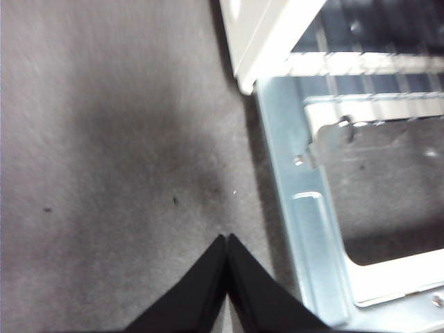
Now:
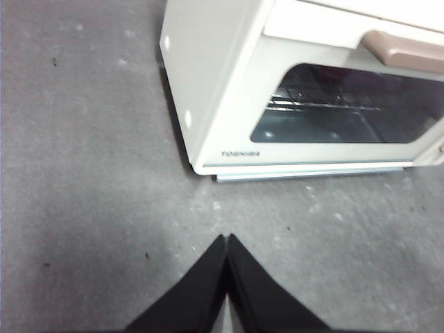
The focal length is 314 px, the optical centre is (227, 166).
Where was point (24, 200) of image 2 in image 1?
[14, 121]
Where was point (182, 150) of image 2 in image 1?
[223, 51]
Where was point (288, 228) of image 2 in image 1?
[362, 168]
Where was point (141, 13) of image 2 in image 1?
out of view
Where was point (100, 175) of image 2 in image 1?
[112, 86]
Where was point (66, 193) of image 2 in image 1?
[68, 113]
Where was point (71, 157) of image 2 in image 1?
[72, 58]
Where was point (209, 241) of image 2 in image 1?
[255, 184]
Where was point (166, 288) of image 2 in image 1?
[199, 244]
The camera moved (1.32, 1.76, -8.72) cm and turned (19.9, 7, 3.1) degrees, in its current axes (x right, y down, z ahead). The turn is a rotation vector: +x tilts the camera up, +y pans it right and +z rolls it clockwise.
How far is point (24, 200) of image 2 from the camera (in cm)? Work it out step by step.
In image 1: (14, 121)
Lens distortion: small
With the camera's turn undone = (14, 121) rotated by (-19.9, -7, -3.1) degrees = (-52, 247)
Parallax in x = -52 - 24 = -76 px
Pixels from centre = -52 - 227 = -279 px
Depth = (focal length · move right - pixels from centre · move ahead) / parallax = (314 · 1.32 - (-279) · (-8.72)) / (-76) = (414.48 - 2432.88) / (-76) = -2018.4 / (-76) = 26.6 cm
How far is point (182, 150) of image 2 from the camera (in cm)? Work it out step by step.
In image 1: (223, 51)
Lens distortion: small
With the camera's turn undone = (223, 51) rotated by (-19.9, -7, -3.1) degrees = (182, 166)
Parallax in y = 166 - 150 = 16 px
Pixels from centre = 166 - 166 = 0 px
Depth = (focal length · move down - pixels from centre · move ahead) / parallax = (314 · 1.76 - 0 · (-8.72)) / 16 = (552.64 - 0) / 16 = 552.64 / 16 = 34.5 cm
